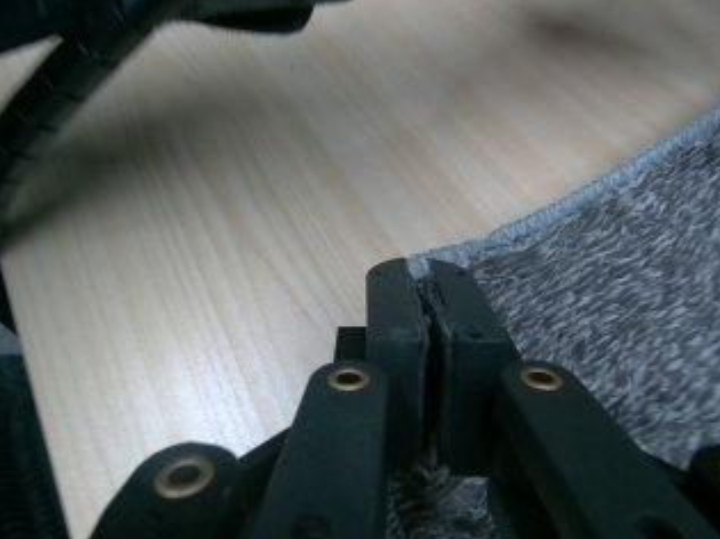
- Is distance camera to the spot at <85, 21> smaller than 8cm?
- no
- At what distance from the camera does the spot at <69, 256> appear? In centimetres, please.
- 15.4cm
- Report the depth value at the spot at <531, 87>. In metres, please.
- 0.175m
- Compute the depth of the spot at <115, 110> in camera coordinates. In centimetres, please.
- 18.2cm
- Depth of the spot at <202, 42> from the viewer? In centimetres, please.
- 19.6cm
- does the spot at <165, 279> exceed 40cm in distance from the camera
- no
